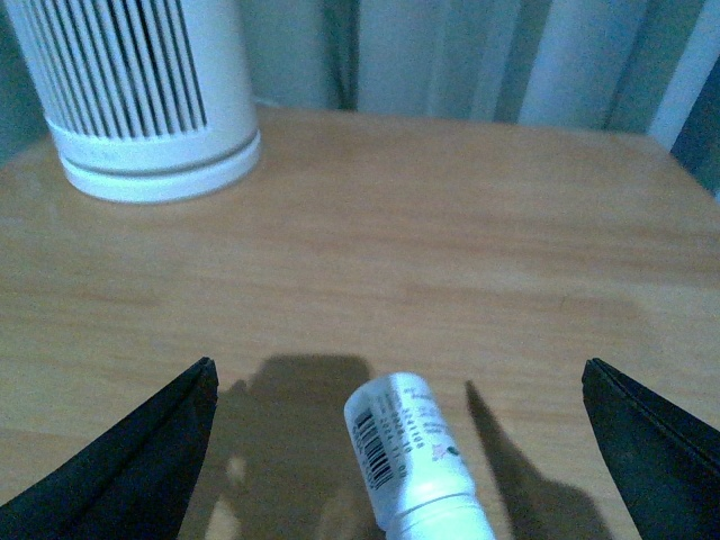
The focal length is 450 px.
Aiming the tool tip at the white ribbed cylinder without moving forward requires 12 cm to the left and 4 cm up.
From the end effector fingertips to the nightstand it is 17 cm.
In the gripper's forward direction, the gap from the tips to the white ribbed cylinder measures 16 cm.
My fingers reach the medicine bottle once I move 0 cm to the right, 3 cm down and 0 cm forward.
